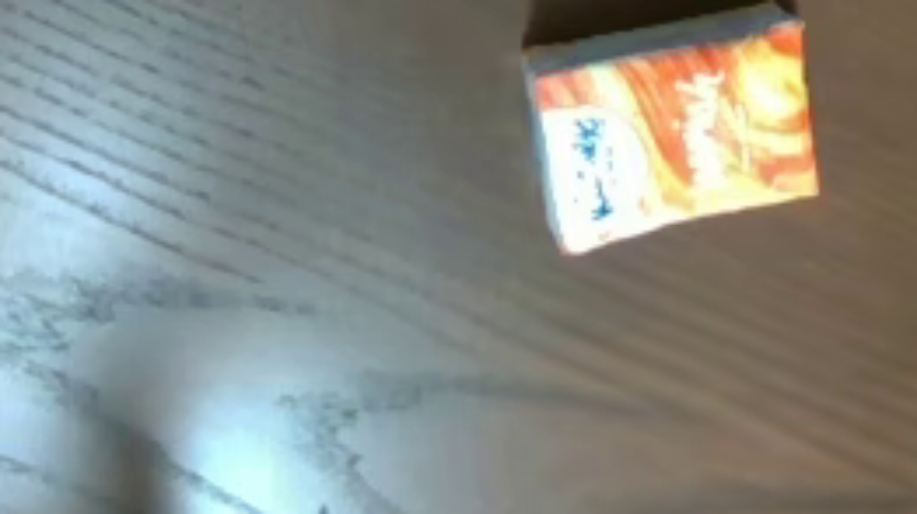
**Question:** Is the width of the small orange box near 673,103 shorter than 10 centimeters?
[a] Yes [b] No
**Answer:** a

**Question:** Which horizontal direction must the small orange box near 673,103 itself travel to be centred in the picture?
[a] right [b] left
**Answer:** b

